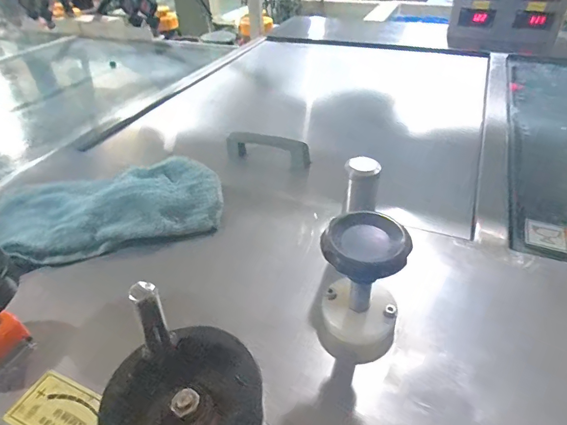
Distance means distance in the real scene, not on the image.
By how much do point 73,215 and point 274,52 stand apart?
969 mm

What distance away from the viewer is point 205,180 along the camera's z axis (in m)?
0.515

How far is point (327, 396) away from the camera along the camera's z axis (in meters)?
0.328

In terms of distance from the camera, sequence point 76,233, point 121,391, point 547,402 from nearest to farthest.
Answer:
point 121,391 < point 547,402 < point 76,233

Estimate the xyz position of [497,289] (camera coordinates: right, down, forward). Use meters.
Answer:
(0.244, 0.088, 0.440)

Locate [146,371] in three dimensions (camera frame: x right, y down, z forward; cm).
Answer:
(-9.0, 10.4, 25.3)

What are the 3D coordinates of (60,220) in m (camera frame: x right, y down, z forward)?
(-0.287, 0.010, 0.497)

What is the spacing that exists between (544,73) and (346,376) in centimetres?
89.2

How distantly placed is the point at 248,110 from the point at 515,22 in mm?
851

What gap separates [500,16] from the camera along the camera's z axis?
1073mm

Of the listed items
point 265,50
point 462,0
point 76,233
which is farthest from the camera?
point 265,50

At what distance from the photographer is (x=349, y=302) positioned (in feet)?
1.247

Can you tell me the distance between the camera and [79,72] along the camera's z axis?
1.659m

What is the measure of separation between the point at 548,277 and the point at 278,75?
1089 millimetres

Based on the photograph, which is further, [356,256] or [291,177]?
[291,177]

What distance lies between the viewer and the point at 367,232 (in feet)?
1.109

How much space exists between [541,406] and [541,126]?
0.529m

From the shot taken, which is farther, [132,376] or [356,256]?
[356,256]

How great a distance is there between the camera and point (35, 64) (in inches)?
62.44

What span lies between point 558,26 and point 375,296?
105.9 centimetres

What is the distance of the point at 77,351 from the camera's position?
393mm

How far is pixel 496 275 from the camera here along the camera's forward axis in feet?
1.458

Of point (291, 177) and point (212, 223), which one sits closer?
point (212, 223)
